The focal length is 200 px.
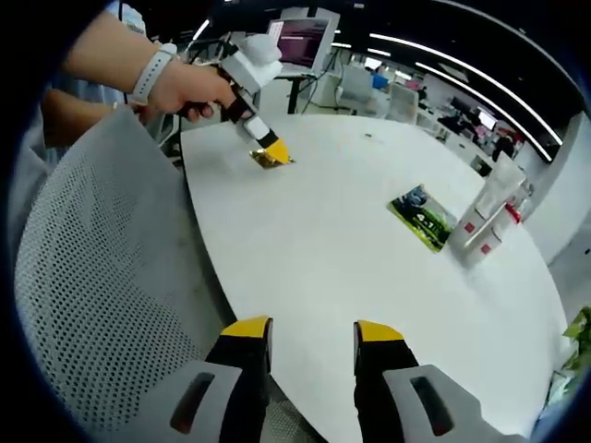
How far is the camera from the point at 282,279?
0.191 metres

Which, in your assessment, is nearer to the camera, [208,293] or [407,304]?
[208,293]

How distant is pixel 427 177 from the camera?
0.427 m

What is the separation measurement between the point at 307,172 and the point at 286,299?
218 millimetres

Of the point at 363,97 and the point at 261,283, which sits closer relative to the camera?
the point at 261,283

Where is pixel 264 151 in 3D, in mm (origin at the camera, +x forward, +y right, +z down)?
(342, -82, -150)

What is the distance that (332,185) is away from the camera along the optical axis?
1.007 ft

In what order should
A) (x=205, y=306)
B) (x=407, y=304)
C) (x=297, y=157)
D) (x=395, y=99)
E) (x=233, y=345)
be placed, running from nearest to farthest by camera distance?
(x=233, y=345), (x=205, y=306), (x=407, y=304), (x=297, y=157), (x=395, y=99)

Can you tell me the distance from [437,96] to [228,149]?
6303 mm

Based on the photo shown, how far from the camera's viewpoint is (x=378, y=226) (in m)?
0.266

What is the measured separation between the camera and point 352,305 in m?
0.186

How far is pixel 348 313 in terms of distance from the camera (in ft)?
0.588

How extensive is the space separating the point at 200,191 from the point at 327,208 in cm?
18.5

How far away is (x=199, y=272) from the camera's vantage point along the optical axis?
18.3 cm

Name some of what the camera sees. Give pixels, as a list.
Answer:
- grey mesh chair (91, 295)

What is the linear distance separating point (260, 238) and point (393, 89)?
6.966 feet

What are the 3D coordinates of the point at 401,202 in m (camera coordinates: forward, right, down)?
(0.311, 0.162, -0.050)

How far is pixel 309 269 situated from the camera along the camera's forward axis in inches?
8.05
